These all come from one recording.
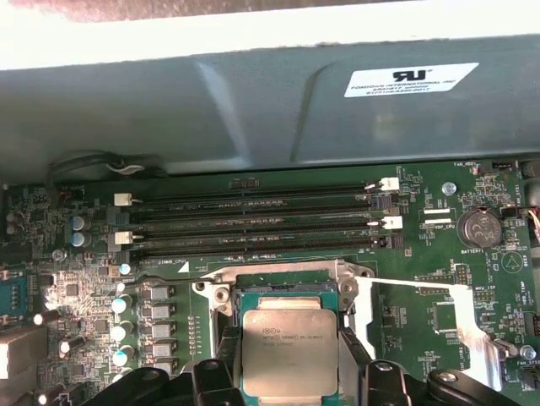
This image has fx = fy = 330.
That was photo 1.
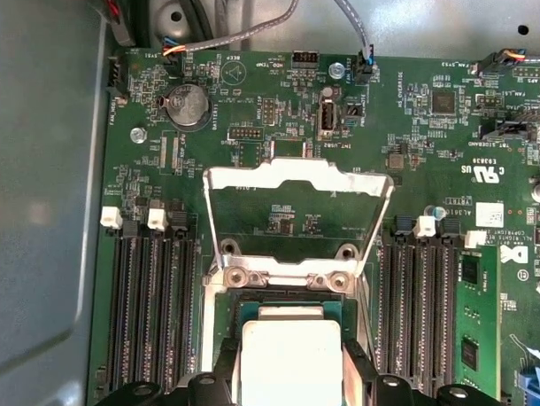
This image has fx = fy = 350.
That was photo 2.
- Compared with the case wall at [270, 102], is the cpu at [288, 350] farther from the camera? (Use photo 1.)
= Yes
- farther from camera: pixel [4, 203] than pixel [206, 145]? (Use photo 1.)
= Yes
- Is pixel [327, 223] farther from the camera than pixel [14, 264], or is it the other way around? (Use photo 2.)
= pixel [327, 223]
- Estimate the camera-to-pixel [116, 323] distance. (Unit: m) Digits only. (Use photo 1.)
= 0.188
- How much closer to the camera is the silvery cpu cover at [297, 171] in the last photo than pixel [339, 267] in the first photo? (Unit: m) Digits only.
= 0.079
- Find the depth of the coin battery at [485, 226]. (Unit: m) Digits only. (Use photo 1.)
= 0.184
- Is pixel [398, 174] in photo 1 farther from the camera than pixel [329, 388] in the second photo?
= Yes
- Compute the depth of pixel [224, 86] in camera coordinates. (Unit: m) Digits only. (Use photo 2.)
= 0.170
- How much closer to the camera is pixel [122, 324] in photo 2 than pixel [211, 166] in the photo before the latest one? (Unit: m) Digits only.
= 0.032
